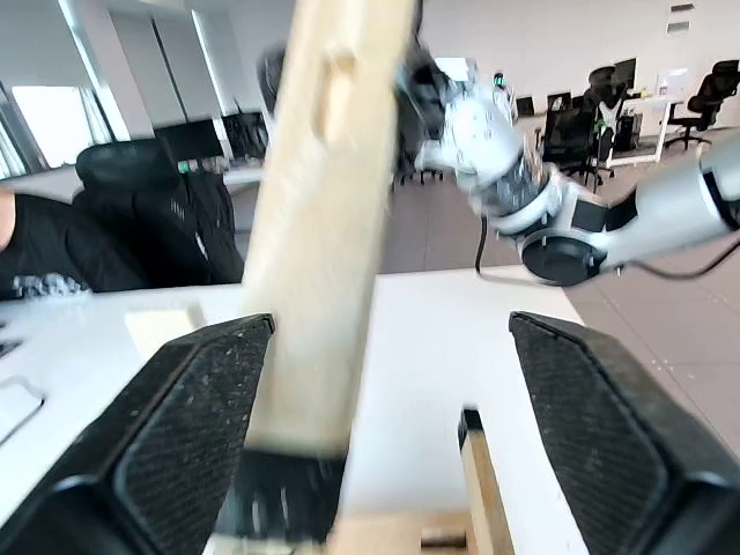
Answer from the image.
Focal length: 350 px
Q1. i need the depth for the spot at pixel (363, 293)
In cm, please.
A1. 11 cm

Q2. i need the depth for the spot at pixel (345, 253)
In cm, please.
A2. 11 cm

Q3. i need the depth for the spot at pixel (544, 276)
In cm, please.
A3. 35 cm

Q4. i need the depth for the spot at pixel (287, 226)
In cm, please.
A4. 11 cm

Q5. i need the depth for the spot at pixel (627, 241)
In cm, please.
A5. 31 cm

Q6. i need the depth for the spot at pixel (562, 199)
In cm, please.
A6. 31 cm

